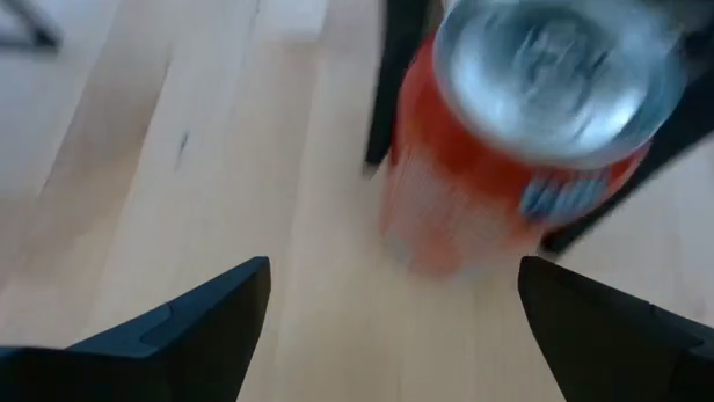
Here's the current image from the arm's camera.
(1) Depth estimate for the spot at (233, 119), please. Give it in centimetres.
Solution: 22.7
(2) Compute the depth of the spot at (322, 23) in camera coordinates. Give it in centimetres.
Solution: 25.8
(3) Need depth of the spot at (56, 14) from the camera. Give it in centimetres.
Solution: 25.7
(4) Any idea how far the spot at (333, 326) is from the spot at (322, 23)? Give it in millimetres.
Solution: 198
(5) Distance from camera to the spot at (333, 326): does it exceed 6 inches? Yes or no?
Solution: Yes
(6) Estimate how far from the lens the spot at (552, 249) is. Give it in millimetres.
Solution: 135
